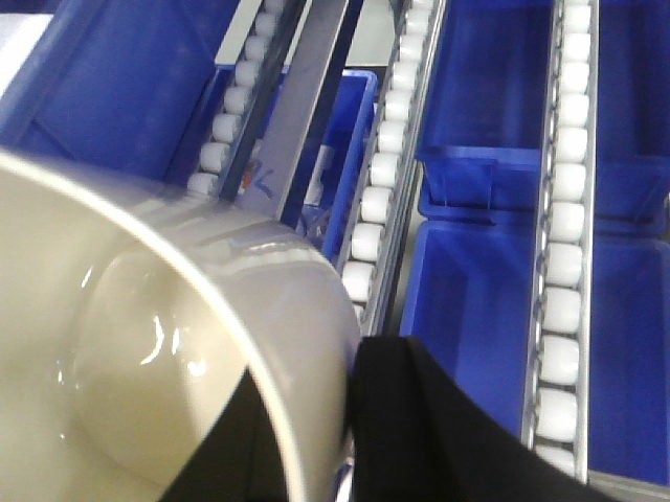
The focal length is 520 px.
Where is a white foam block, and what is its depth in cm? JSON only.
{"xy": [561, 303], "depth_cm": 36.5}
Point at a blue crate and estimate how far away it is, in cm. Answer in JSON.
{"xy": [477, 151], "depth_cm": 70.6}
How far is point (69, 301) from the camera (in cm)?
15.6
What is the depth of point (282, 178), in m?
0.439
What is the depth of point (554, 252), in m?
0.384
